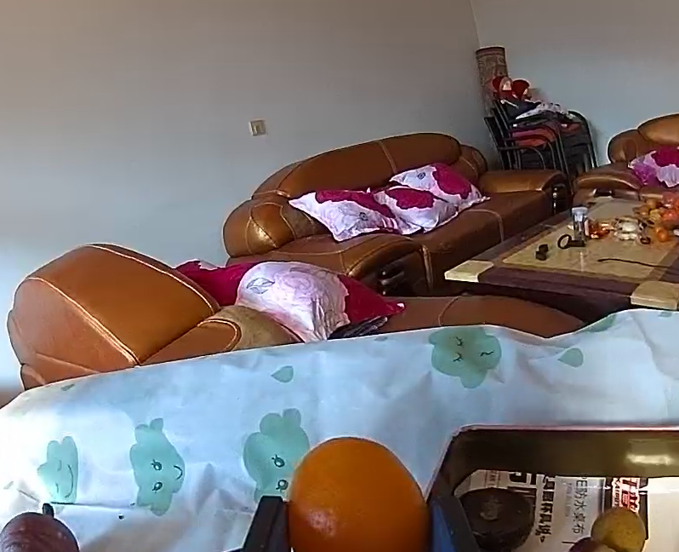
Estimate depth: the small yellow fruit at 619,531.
approx. 0.18 m
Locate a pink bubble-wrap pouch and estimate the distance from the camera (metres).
pink bubble-wrap pouch not found
